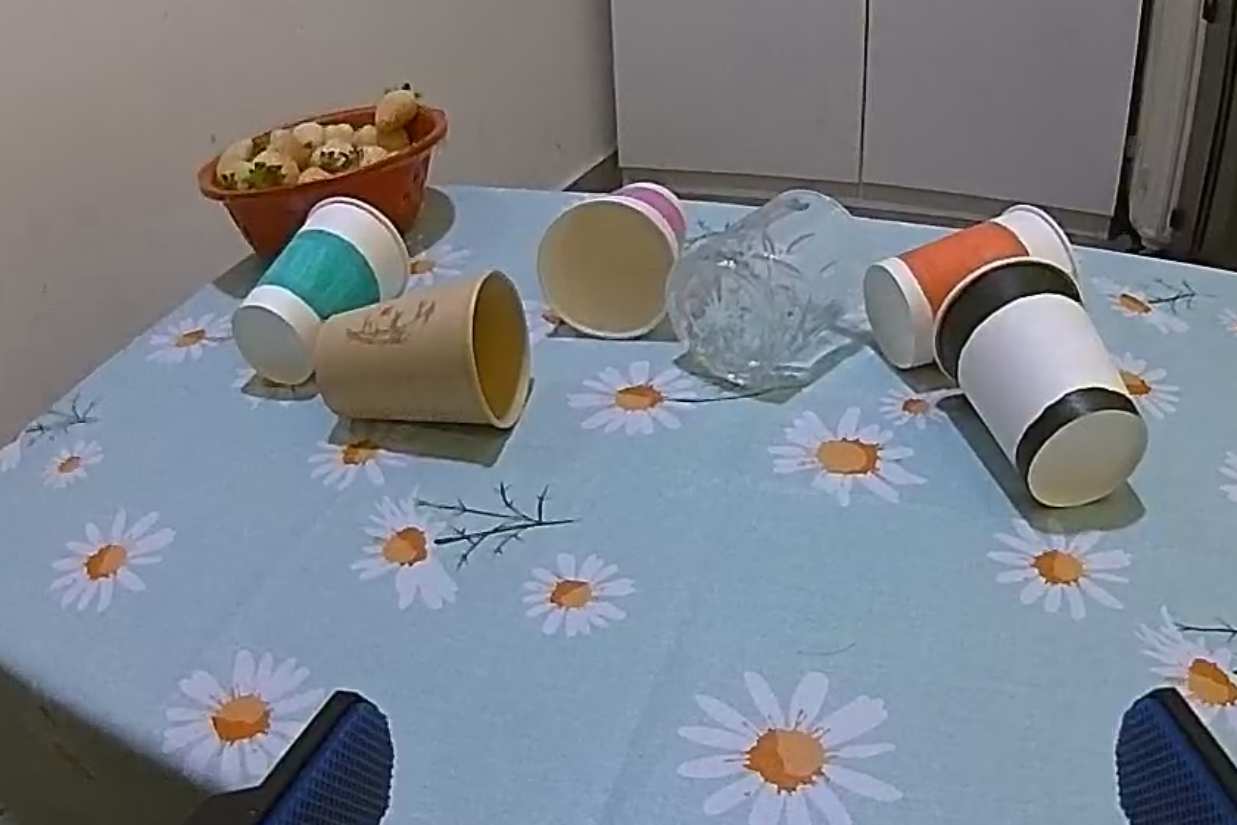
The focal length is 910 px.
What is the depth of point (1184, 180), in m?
1.287
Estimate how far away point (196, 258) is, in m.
0.831
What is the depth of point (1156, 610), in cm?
31.1
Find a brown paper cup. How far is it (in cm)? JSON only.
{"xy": [443, 357], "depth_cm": 36.9}
